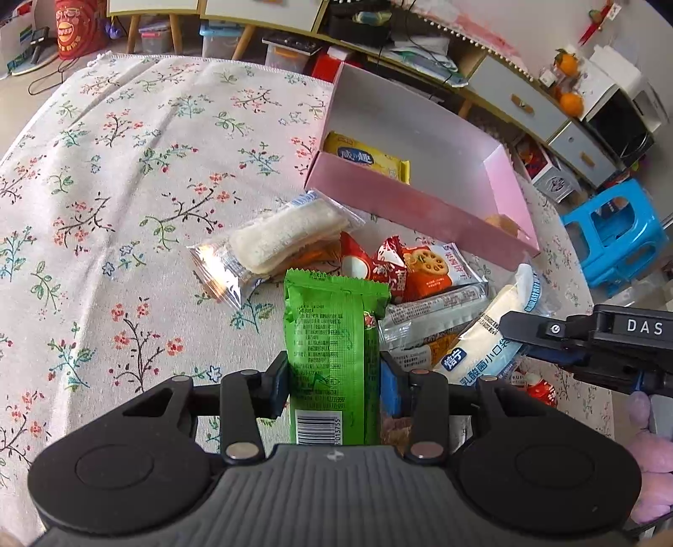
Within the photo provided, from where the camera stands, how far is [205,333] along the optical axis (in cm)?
17.8

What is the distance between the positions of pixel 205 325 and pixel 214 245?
5.0 centimetres

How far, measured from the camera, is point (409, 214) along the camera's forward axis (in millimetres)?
261

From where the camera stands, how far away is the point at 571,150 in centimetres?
97.0

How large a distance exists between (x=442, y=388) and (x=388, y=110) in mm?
370

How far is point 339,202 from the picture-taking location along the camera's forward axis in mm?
257

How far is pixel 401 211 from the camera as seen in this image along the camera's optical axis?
25.9cm

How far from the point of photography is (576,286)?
36.3 cm

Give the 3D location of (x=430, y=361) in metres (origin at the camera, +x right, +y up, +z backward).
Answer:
(0.063, -0.049, -0.194)

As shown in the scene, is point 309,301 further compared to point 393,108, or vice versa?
point 393,108

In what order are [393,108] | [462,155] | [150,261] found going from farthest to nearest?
[462,155] > [393,108] > [150,261]

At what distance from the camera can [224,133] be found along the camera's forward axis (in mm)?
251

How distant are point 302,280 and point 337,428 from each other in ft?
0.217

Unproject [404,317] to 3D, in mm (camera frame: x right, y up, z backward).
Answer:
(46, -20, -203)

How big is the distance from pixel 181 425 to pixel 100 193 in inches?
8.44

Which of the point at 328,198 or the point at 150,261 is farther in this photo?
the point at 328,198

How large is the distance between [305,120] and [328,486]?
326 mm

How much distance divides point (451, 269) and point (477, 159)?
248mm

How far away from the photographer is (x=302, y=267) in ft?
0.708

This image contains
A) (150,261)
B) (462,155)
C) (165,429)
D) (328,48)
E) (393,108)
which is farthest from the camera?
(328,48)

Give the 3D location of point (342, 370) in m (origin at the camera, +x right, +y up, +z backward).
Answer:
(0.004, -0.035, -0.128)

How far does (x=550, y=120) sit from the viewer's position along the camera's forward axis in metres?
0.884

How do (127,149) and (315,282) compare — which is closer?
(315,282)
